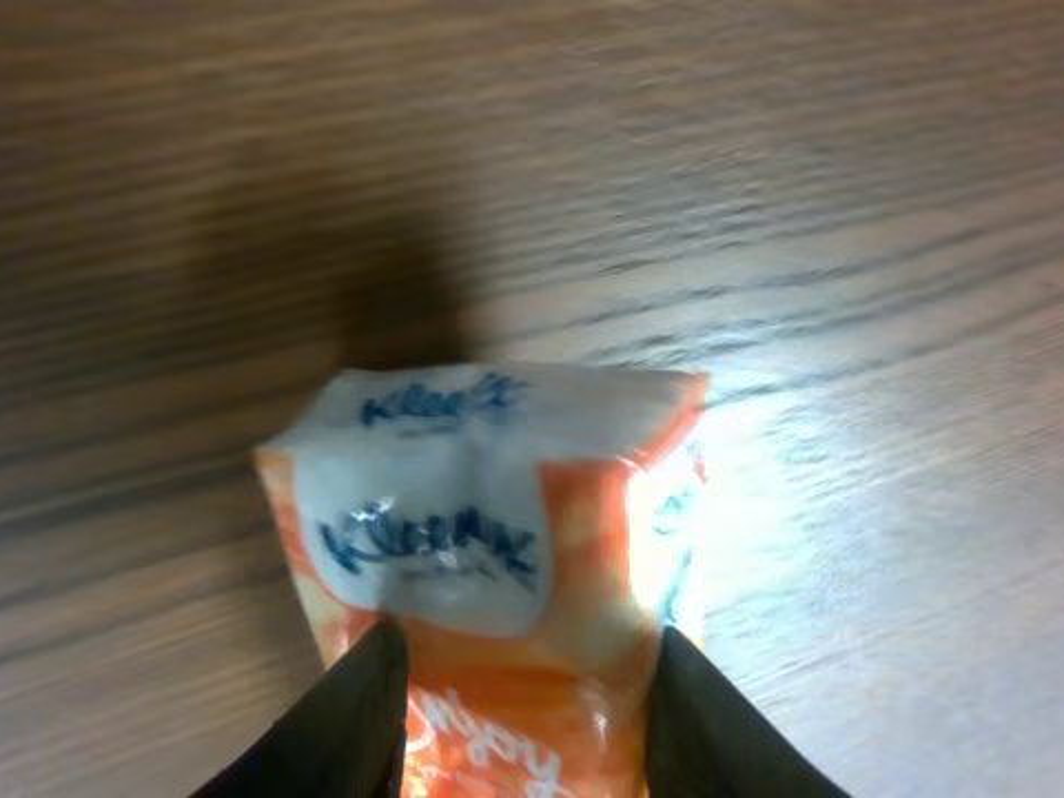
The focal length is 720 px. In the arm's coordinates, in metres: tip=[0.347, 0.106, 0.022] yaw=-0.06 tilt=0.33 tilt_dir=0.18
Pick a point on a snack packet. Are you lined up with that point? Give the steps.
Snack packet: pixel (486, 486)
Going straight down, the gripper lands at: (519, 660)
Gap right in the image ≈ -0.006 m
Gap up in the image ≈ 0.029 m
Image right, in the arm's axes = (cos(yaw), sin(yaw)) = (cos(-0.06), sin(-0.06)) = (0.998, -0.060)
Image up, in the arm's axes = (-sin(yaw), cos(yaw)) = (0.060, 0.998)
Move = gap right × image right + gap up × image up = -0.006 × (0.998, -0.060) + 0.029 × (0.060, 0.998) = (-0.004, 0.029) m
Target = tip + move = (0.347, 0.106) + (-0.004, 0.029) = (0.343, 0.135) m
Distance to move = √((-0.004)² + 0.029²) = 0.029 m
Lined up (within 0.02 m)? 0.029 ≥ 0.02, so no
